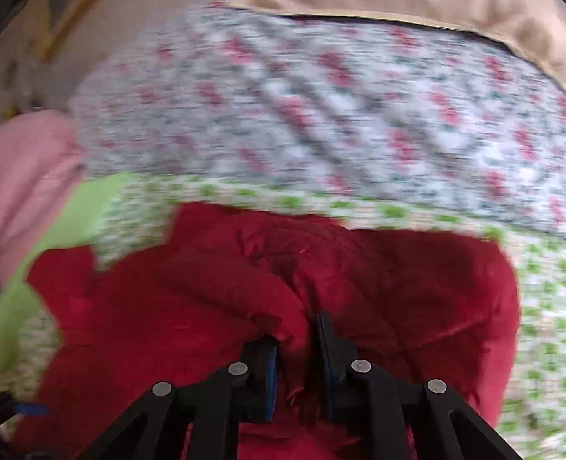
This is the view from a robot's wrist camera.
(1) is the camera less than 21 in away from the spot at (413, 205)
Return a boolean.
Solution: True
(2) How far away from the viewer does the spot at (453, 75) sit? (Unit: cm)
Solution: Approximately 22.6 cm.
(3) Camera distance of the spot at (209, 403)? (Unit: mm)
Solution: About 56 mm.
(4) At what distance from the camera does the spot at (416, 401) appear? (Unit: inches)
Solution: 2.2 in.
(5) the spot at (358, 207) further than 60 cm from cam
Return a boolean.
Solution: False
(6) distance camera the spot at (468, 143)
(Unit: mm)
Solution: 243 mm.
